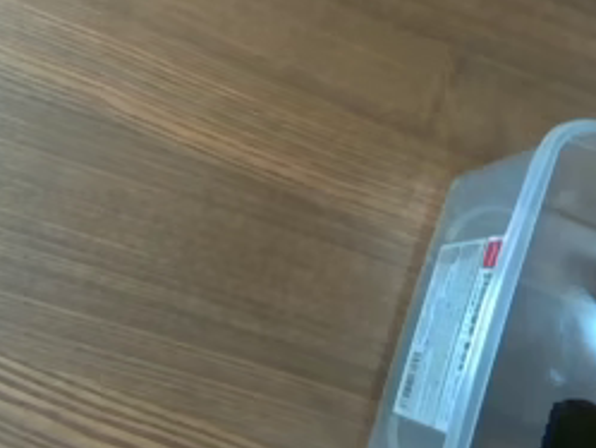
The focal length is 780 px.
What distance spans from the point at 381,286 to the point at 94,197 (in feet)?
0.486

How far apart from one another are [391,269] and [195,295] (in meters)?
0.100

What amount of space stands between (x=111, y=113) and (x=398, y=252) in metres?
0.158

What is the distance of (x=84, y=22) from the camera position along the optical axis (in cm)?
36.3

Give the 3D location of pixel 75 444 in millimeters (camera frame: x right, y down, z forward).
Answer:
(-102, 101, 352)

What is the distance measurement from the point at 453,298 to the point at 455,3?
16.3cm

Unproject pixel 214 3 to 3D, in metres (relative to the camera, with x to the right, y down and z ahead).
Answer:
(-0.042, -0.111, 0.382)

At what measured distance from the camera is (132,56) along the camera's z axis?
369 mm

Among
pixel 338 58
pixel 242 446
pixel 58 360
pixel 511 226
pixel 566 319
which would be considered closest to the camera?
pixel 511 226

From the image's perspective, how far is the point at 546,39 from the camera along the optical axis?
17.09 inches

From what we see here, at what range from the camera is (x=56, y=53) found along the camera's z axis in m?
0.358

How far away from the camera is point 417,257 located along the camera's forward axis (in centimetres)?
40.6

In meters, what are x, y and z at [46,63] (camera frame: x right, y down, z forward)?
(-0.121, -0.077, 0.357)

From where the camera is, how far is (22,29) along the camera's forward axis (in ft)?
1.162

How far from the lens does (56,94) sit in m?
0.357

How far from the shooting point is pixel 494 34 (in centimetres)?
42.5

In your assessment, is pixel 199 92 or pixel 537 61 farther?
pixel 537 61

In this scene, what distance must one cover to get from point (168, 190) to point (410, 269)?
5.02 inches

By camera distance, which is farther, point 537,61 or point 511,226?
point 537,61

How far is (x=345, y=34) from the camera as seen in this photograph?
40.1 cm

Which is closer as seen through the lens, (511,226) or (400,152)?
(511,226)

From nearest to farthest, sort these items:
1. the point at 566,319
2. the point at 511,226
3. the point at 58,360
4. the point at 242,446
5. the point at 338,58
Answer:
1. the point at 511,226
2. the point at 58,360
3. the point at 242,446
4. the point at 338,58
5. the point at 566,319

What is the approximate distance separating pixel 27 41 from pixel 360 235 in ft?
0.620
